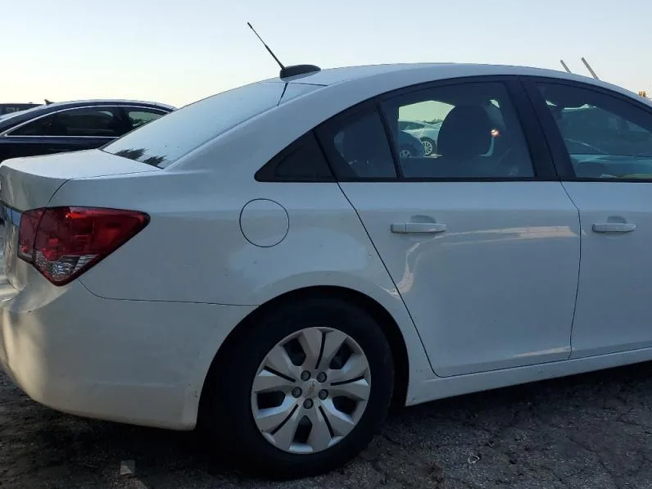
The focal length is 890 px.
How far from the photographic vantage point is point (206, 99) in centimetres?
431

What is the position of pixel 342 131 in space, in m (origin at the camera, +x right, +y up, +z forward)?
(0.07, 0.43, 3.44)

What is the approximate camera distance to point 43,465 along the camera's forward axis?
3.47m

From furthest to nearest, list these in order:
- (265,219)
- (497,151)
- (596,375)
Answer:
(596,375), (497,151), (265,219)

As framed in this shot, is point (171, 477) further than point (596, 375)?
No

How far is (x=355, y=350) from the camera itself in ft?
10.8

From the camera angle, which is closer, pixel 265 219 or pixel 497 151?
pixel 265 219

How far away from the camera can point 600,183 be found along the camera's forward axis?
3.87 metres

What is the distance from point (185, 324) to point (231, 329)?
0.16 m

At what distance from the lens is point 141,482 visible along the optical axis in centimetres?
333

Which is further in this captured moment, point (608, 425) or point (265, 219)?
point (608, 425)

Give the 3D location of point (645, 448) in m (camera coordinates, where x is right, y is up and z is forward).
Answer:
(1.34, -0.86, 3.60)

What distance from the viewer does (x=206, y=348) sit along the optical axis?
309cm

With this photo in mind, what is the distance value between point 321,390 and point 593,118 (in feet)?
6.00

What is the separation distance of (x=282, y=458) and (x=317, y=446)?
0.14 metres

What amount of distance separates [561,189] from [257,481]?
5.75 feet

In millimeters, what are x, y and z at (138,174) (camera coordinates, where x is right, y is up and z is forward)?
(-650, 241, 3166)

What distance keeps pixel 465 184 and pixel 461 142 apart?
0.22 metres

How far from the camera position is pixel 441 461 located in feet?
11.5

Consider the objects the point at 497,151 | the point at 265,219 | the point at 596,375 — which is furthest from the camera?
the point at 596,375

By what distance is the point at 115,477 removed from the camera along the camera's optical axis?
3370 millimetres

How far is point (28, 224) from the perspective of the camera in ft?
10.6

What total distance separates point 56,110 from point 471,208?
8.50 meters
